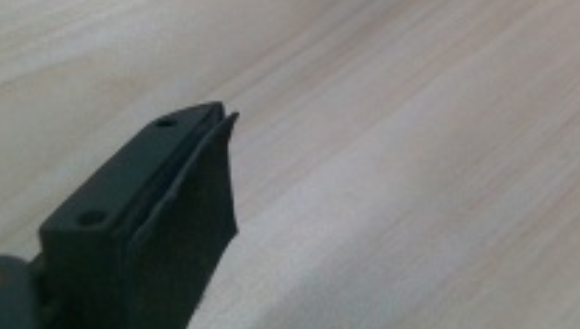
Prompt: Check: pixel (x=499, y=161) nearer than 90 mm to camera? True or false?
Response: False

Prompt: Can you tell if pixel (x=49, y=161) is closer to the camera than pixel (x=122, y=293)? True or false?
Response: False

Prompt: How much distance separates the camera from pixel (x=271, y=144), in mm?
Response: Roughly 166 mm

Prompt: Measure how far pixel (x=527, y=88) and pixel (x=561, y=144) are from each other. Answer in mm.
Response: Roughly 21 mm

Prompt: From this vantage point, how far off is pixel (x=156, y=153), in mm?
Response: Roughly 85 mm

